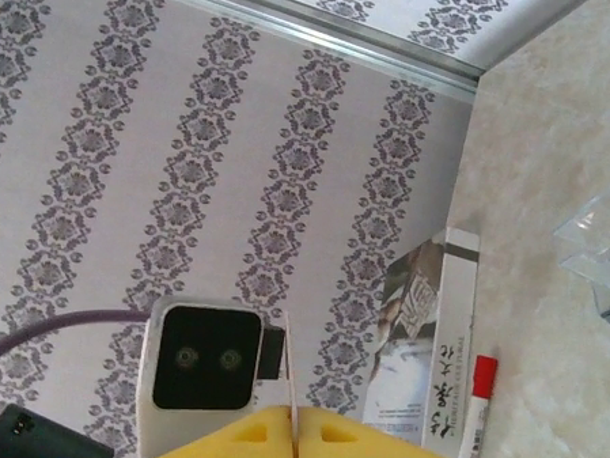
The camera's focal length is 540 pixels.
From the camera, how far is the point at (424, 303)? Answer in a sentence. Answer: Relative to the camera, the point at (424, 303) sits at a depth of 0.596 meters.
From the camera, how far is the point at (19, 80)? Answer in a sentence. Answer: Relative to the camera, the point at (19, 80) sits at a depth of 0.678 meters.
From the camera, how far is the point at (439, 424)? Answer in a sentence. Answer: Relative to the camera, the point at (439, 424) sits at a depth of 0.515 meters.
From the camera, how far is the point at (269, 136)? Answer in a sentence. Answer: Relative to the camera, the point at (269, 136) sits at a depth of 0.737 meters.
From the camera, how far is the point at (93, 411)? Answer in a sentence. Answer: Relative to the camera, the point at (93, 411) sits at a depth of 0.661 meters.
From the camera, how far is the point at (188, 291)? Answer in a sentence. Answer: Relative to the camera, the point at (188, 291) sits at a depth of 0.698 meters.
